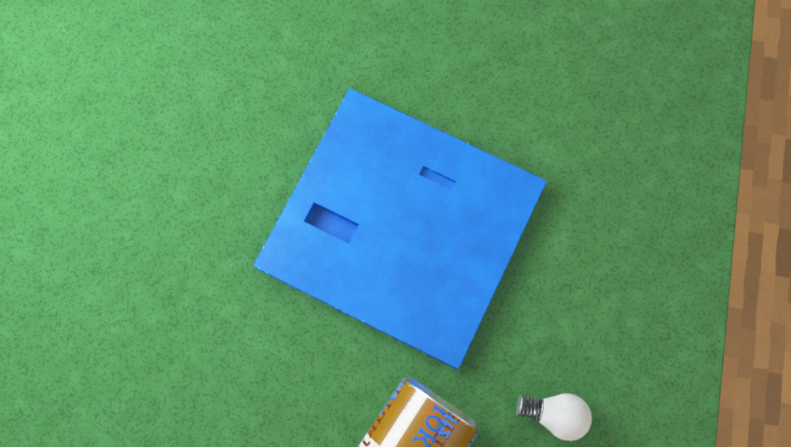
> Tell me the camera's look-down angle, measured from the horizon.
78 degrees
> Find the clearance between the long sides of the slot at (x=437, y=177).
8 mm
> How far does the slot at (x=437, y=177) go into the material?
5 mm
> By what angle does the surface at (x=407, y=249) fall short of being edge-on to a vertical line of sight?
90 degrees
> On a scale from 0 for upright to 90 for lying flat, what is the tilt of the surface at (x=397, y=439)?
64 degrees
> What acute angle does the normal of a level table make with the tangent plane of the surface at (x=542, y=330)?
90 degrees
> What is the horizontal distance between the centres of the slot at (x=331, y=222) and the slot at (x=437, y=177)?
93 mm
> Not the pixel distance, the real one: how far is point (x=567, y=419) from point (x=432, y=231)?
172 mm
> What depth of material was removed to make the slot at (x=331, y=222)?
14 mm
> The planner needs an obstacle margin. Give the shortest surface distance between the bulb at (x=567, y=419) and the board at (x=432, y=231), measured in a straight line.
50 mm
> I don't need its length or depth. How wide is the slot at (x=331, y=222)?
18 mm
